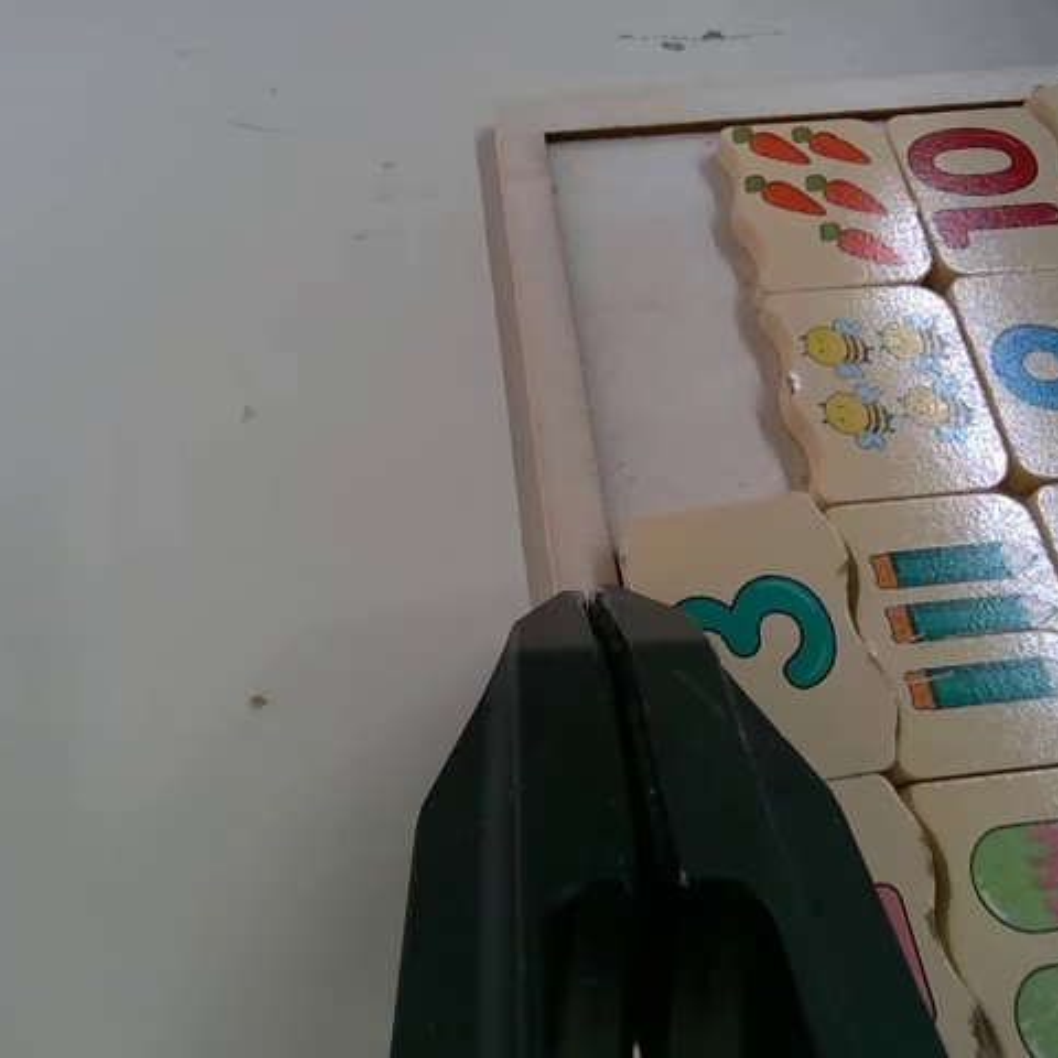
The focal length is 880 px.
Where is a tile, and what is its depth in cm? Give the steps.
Pixel: (757, 571)
Edges: (687, 512), (895, 715)
Size in the image = √((895 - 687)² + (715 - 512)²) = 291 px
Real size ≈ 3.5 cm
Distance from the camera = focal length · real size / size in the image = 880 · 3.5 / 291 = 10.6 cm
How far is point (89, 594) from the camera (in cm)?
11.4
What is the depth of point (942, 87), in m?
0.155
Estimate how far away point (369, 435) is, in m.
0.124
